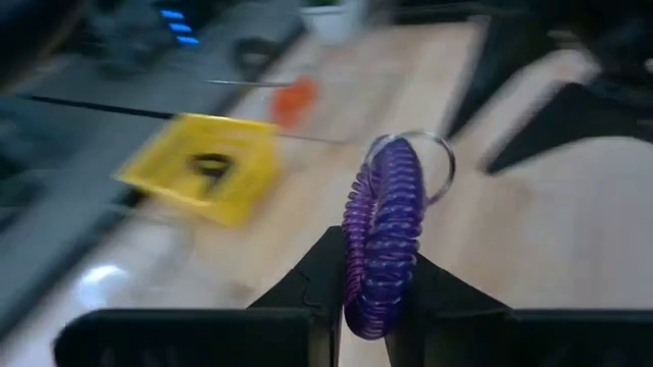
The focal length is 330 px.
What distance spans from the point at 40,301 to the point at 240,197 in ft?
0.795

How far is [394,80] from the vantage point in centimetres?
44.4

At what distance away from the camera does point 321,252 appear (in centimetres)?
8.5

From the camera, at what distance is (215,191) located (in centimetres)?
38.2

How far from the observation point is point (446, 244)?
0.870 feet

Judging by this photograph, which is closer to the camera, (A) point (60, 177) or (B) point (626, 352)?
(B) point (626, 352)

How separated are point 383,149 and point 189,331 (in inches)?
2.63

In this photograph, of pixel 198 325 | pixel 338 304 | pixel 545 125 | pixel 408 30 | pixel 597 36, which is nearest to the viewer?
pixel 198 325

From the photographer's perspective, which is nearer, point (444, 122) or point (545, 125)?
point (545, 125)

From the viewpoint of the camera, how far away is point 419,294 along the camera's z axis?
6.6 centimetres

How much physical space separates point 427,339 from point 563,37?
0.535 feet

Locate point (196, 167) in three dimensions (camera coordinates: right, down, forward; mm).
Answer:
(-166, -24, 415)

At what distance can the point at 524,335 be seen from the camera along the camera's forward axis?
0.118 feet

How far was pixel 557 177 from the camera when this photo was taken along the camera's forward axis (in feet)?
0.909

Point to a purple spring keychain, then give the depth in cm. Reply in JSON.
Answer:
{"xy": [384, 234], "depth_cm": 7.3}

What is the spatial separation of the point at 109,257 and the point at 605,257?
17.95 inches

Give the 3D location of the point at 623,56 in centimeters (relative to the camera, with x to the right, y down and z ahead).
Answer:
(13.3, -5.9, 14.8)

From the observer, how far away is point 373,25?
0.568 m
